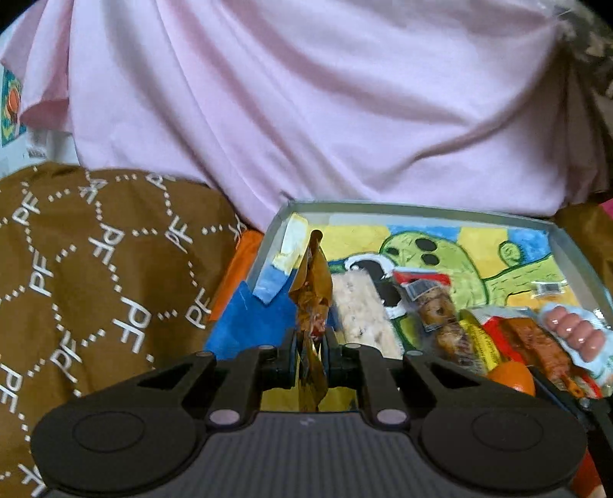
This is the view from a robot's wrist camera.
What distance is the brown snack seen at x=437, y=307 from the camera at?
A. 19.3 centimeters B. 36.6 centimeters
A. 19.3 centimeters
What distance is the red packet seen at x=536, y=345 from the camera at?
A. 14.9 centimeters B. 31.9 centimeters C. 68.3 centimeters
A. 14.9 centimeters
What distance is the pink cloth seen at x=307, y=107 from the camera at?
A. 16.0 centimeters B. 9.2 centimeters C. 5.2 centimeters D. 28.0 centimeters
D. 28.0 centimeters
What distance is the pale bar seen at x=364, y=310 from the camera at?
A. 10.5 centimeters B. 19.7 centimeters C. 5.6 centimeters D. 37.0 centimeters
B. 19.7 centimeters
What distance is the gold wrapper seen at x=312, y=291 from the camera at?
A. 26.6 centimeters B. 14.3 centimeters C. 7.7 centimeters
B. 14.3 centimeters
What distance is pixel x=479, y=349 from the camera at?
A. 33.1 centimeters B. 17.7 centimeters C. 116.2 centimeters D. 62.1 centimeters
B. 17.7 centimeters
